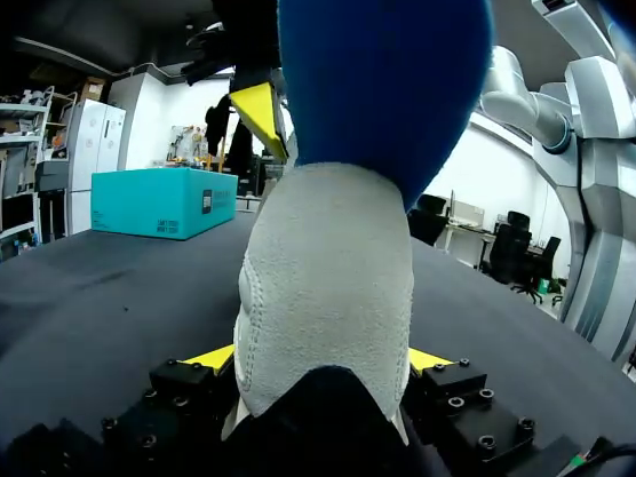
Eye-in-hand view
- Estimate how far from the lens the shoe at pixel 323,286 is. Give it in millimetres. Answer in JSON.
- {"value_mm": 65}
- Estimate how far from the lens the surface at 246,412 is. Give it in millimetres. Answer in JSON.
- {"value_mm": 61}
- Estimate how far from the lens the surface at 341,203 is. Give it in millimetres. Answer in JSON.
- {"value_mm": 73}
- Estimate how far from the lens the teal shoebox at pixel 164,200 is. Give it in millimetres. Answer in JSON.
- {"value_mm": 395}
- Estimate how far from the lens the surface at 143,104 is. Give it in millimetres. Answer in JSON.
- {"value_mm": 2369}
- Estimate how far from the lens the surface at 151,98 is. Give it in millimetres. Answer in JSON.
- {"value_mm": 2507}
